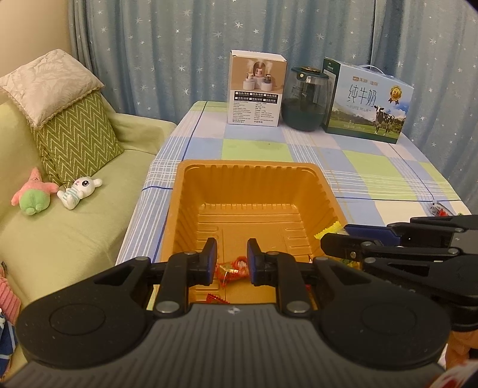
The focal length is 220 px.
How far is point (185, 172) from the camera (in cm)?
30.8
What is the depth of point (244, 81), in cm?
49.7
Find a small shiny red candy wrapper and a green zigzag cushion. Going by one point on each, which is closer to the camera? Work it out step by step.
Small shiny red candy wrapper: pixel (229, 271), depth ~ 24.9 cm
Green zigzag cushion: pixel (77, 142), depth ~ 79.8 cm
Comparison: 24.9 < 79.8
Answer: small shiny red candy wrapper
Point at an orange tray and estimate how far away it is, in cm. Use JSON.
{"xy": [277, 203], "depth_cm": 35.8}
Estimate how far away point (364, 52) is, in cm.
55.2
